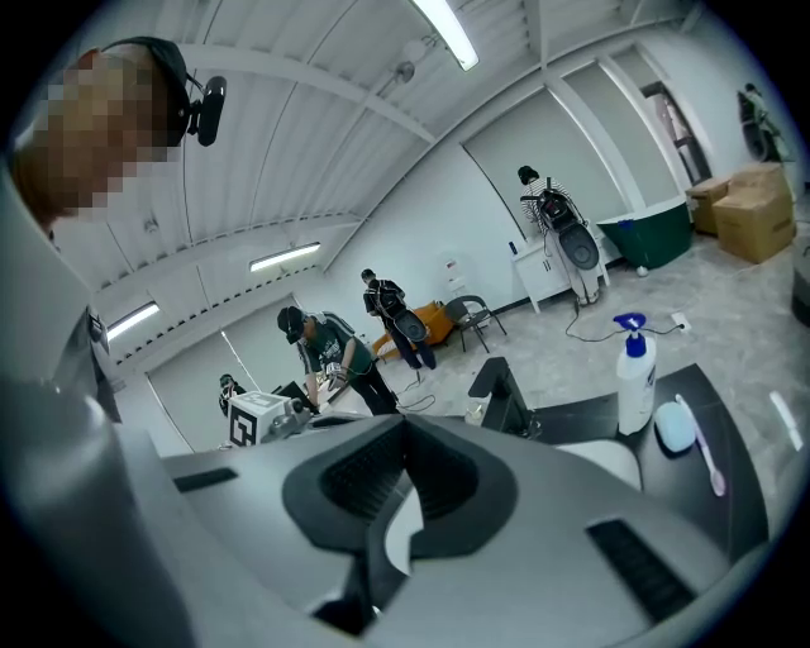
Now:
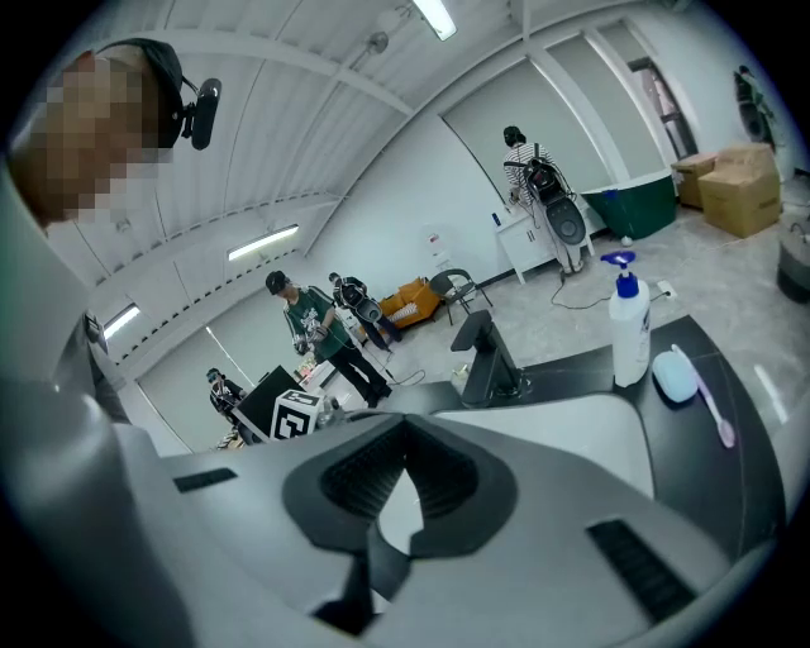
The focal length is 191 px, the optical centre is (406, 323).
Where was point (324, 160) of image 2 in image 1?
[349, 182]
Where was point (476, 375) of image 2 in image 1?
[490, 417]
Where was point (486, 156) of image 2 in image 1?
[504, 184]
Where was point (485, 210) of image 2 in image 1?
[502, 239]
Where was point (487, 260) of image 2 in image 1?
[503, 287]
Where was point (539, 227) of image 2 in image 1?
[552, 255]
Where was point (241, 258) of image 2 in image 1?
[262, 270]
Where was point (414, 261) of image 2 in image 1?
[430, 285]
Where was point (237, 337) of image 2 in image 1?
[252, 344]
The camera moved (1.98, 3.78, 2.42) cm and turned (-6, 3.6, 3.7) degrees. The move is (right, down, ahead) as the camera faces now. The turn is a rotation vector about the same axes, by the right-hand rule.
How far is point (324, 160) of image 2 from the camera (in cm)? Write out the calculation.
Match in image 1: (349, 182)
Lens distortion: too large to triangulate
Depth ≈ 192.8 cm
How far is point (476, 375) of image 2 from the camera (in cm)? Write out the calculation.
Match in image 1: (490, 417)
Lens distortion: too large to triangulate
Depth ≈ 27.0 cm
